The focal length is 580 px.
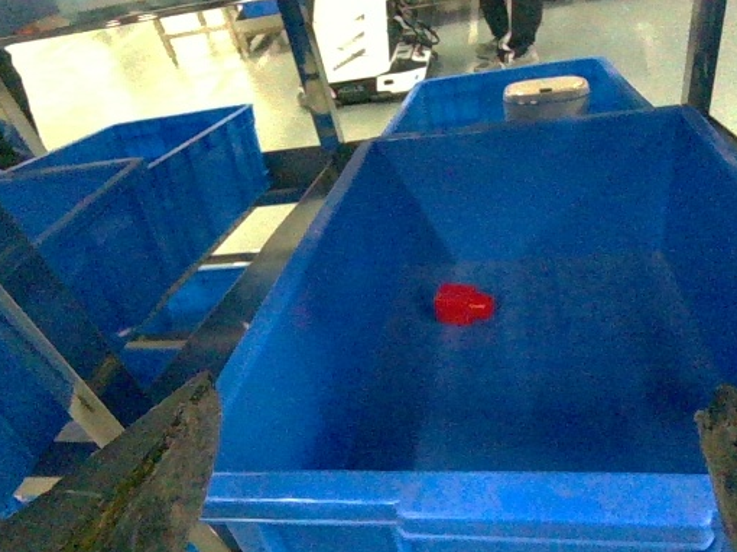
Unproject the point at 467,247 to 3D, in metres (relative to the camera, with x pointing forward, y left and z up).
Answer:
(0.702, -0.121, 0.034)

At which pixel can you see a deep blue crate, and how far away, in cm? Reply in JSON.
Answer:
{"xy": [513, 499], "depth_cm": 22.6}

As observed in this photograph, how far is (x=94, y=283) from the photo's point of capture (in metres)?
0.66

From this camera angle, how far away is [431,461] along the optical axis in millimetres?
484

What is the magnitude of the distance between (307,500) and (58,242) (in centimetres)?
45.9

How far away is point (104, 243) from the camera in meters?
0.68

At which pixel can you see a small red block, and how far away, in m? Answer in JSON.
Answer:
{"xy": [464, 304], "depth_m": 0.615}

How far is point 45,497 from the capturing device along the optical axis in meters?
0.07

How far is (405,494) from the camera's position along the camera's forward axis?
0.24m

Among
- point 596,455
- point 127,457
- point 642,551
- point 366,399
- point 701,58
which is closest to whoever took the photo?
point 127,457

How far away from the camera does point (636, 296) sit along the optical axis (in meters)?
0.60

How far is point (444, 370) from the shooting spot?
56.8 cm

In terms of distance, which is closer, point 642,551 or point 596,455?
point 642,551

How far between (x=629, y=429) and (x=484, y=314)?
19.5cm

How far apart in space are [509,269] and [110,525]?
644mm

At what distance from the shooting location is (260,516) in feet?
0.87

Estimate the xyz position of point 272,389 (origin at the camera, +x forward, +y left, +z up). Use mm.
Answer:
(365, 59, -71)

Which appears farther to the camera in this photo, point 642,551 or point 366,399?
point 366,399

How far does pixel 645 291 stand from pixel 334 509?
477mm
